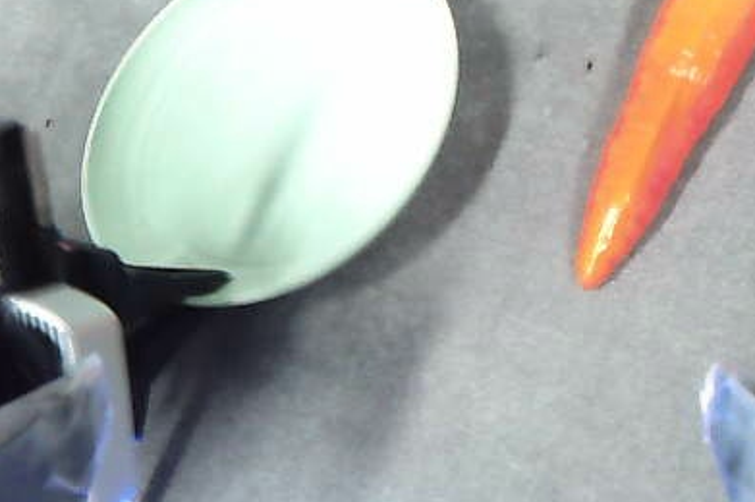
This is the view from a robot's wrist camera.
**Please state the horizontal and vertical adjustment that aligns the gripper's axis with the carrot at 709,26. Round it. Answer in a sentence.**
It needs 11cm right and 2cm up.

**How much do the fingers need to go left or right to get in line with the green plate at 271,118? Round it. Tell me briefly.**
Best guess: 7cm left.

**how much further does the gripper need to advance to be level with the green plate at 271,118
Round it. Tell me briefly.**
About 31cm, forward only.

